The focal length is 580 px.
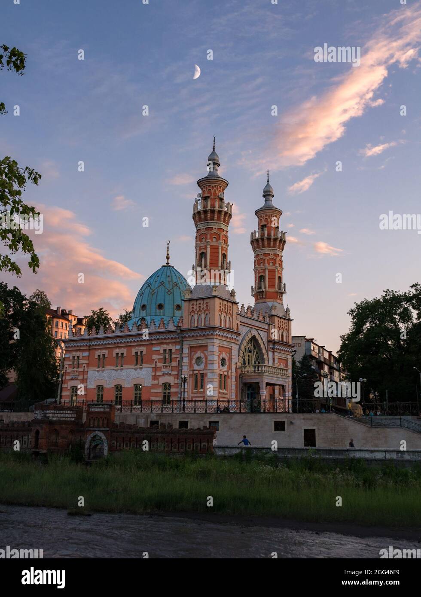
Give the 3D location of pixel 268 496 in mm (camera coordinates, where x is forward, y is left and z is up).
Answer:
(26906, -2683, -9139)

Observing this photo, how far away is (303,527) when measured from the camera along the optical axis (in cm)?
2358

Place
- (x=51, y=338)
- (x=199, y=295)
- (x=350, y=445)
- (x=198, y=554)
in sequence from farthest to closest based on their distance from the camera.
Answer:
1. (x=51, y=338)
2. (x=199, y=295)
3. (x=350, y=445)
4. (x=198, y=554)

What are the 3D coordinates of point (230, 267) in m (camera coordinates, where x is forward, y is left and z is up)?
(53.22, -1.78, 2.80)

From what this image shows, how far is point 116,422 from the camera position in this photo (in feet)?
152

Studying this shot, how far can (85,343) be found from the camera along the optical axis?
5881cm

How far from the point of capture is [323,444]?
3925 centimetres

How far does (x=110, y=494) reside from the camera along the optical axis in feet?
91.8

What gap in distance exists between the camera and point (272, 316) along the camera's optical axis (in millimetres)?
59844

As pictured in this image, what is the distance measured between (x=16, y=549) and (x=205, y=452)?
20346 mm

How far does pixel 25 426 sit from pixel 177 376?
44.3 ft

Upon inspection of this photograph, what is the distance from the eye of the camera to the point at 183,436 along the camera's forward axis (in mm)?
38656

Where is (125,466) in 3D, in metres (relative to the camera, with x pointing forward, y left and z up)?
(35.06, 5.12, -10.08)

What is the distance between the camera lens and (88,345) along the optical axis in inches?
2309

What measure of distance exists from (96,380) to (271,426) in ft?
73.2

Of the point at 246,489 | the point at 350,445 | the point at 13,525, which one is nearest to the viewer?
the point at 13,525

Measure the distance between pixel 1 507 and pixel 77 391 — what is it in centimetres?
3098

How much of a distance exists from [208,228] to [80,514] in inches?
1294

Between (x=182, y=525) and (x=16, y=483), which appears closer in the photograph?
(x=182, y=525)

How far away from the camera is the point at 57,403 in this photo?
56.3 meters

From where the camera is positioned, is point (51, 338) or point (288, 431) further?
point (51, 338)

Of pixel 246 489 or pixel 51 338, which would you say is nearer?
pixel 246 489

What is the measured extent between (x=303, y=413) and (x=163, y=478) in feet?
43.0
